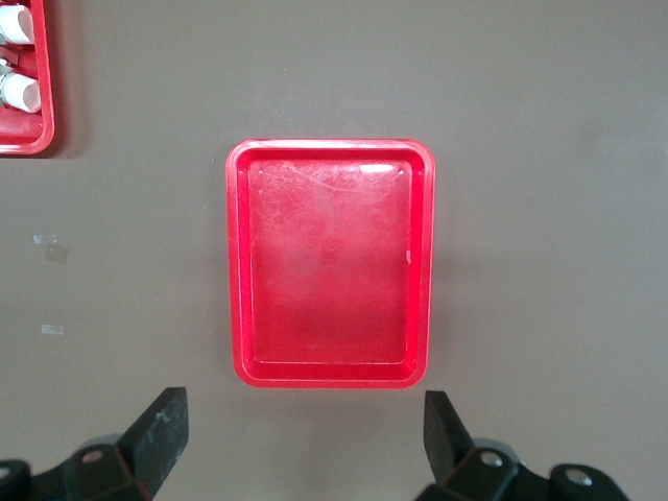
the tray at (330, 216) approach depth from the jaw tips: 391 millimeters
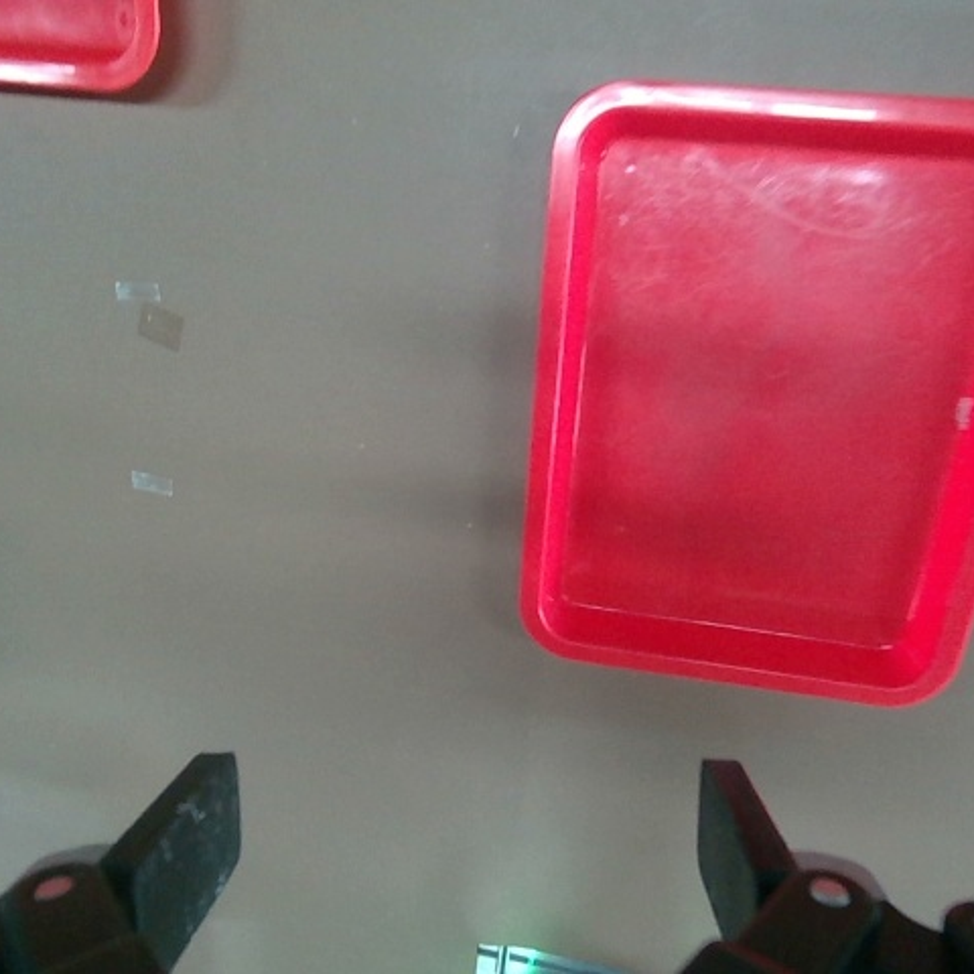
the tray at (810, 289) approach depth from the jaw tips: 282 millimeters
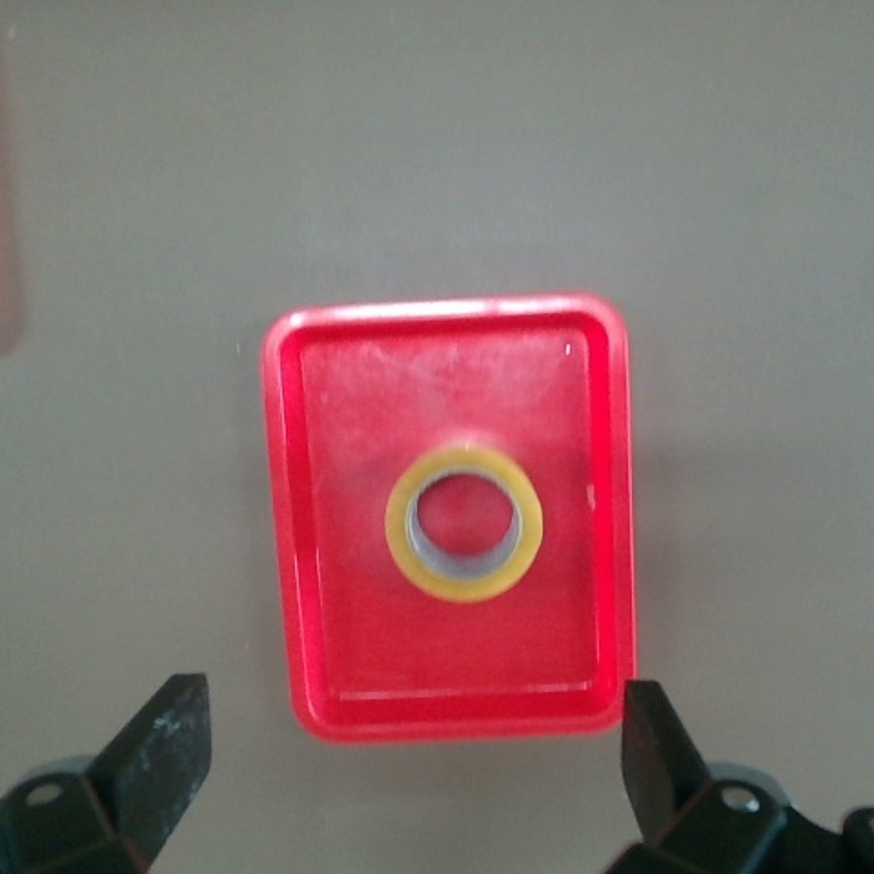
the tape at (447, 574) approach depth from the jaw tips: 340 millimeters
